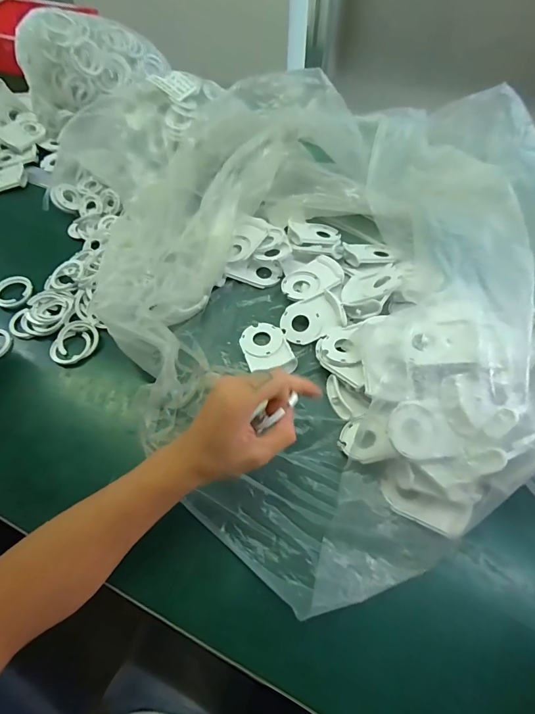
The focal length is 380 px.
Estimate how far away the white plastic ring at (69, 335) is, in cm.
49.3
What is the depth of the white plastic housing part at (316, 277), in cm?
53.4
